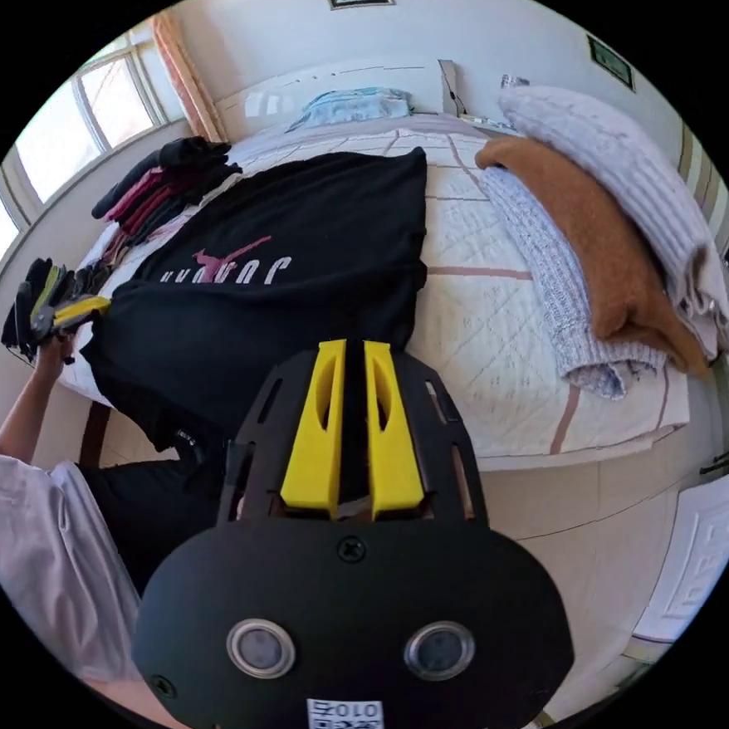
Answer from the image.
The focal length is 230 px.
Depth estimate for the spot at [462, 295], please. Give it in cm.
Estimated at 20.9 cm.
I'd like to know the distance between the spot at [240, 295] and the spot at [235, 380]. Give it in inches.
It comes to 3.7 in.
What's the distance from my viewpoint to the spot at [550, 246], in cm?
The depth is 16.5 cm.
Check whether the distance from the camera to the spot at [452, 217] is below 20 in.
yes
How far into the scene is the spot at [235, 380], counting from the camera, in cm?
The camera is 21.0 cm from the spot at [235, 380].
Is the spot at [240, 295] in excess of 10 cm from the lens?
yes
